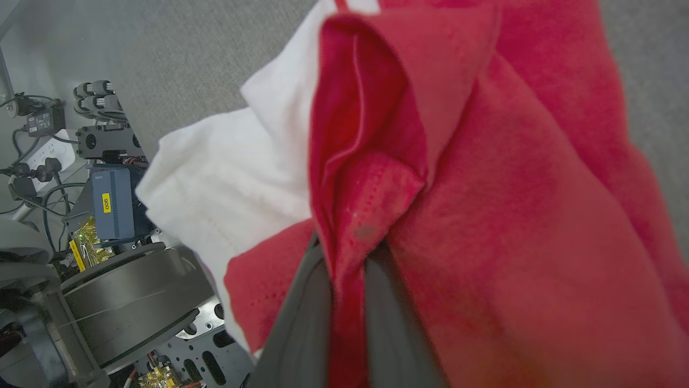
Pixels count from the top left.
Q: How far does the white sleeve @ x=226, y=178 lie from the point of view of this shot, in m? Return JSON.
A: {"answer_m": 0.135}
Q: What's the camera depth reading for point x=95, y=151, in m? Return JSON.
A: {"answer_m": 0.417}
Q: Depth to point x=90, y=147, please. Answer in m. Return JSON.
A: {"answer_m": 0.423}
Q: how far is it the white sleeve @ x=226, y=178 to point x=90, y=147
Answer in m. Return JSON.
A: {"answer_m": 0.466}
Q: Estimate, in the real 3D scene, the distance from point x=225, y=60 to point x=95, y=151. Answer in m. Return JSON.
A: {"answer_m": 0.447}
Q: how far away is point x=116, y=261 from point x=71, y=302
Answer in m. Return JSON.
A: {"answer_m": 0.051}
Q: how far between point x=244, y=16 and point x=236, y=59
Answer in m. Return JSON.
A: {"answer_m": 0.021}
Q: Is the gap between the camera and point x=116, y=261 smaller than 0.13 m? Return JSON.
A: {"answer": false}
